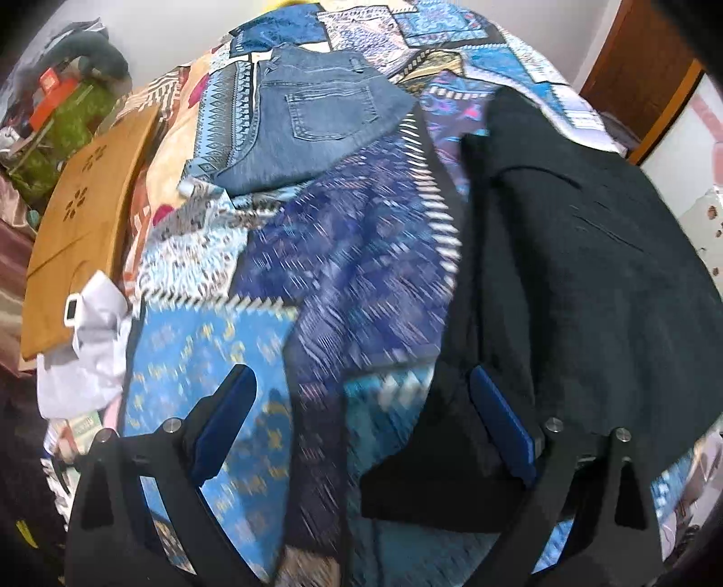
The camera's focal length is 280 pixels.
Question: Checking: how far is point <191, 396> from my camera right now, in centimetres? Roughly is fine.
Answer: Estimated at 18 cm.

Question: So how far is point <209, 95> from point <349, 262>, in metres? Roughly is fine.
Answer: Estimated: 0.39 m.

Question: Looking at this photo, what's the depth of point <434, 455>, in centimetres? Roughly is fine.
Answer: 10 cm or so.

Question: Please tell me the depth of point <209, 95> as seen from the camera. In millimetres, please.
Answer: Maybe 305 mm.

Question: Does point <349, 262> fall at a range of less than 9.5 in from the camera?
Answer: yes

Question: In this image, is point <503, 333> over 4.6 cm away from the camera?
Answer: yes

